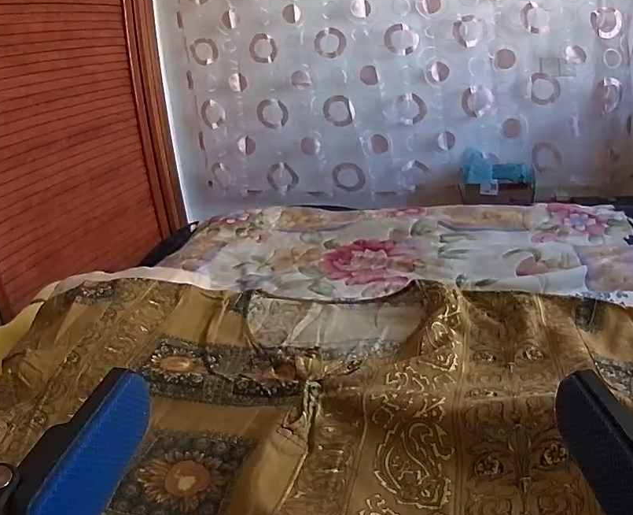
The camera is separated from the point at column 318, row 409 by 30 centimetres.
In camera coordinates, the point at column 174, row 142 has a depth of 249 centimetres.
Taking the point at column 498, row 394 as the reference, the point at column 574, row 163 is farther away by 170 centimetres.
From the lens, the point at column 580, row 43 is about 179 centimetres away.
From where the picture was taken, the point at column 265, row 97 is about 227 centimetres away.
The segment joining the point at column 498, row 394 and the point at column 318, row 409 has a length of 11 centimetres.
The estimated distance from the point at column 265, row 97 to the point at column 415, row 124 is 71 centimetres.
